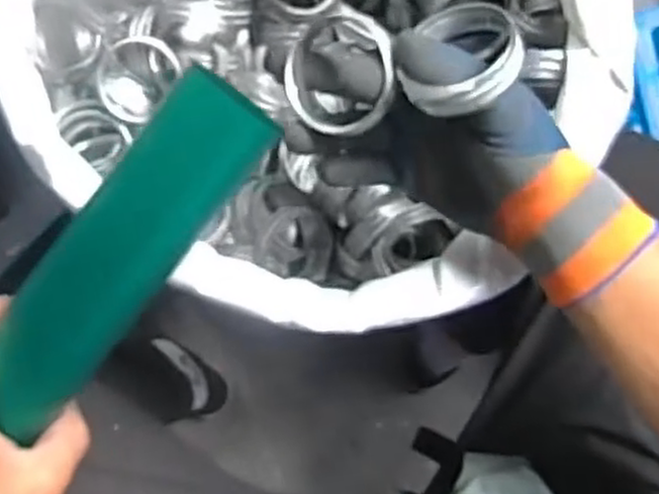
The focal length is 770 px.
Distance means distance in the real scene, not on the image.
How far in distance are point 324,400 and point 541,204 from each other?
25.25 inches

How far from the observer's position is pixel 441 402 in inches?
36.90

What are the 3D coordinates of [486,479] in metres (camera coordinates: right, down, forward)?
(0.115, 0.170, 0.566)

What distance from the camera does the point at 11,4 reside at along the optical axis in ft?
1.618

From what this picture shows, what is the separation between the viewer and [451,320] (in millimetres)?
855

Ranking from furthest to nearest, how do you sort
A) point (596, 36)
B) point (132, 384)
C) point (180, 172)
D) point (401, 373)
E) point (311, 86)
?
point (401, 373), point (132, 384), point (596, 36), point (311, 86), point (180, 172)

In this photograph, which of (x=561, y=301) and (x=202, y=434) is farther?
(x=202, y=434)

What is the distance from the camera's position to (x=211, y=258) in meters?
0.462

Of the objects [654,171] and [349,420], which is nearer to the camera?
[654,171]

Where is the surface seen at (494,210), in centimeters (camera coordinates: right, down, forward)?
(8.6, -1.9, 40.1)

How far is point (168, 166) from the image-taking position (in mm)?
334

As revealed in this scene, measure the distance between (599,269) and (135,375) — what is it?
0.597 meters

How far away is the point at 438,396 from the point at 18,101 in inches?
24.73

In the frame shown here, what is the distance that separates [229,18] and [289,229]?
15.4 centimetres

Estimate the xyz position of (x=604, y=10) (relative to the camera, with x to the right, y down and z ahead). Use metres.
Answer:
(0.155, -0.133, 0.438)

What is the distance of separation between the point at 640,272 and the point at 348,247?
196mm

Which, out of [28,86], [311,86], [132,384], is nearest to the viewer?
[311,86]

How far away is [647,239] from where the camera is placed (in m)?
0.398

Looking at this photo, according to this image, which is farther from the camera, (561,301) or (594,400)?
(594,400)

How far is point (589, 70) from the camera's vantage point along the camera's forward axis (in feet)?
1.447

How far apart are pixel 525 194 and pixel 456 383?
578mm

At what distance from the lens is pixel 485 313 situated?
32.20 inches

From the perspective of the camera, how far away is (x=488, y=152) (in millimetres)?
375
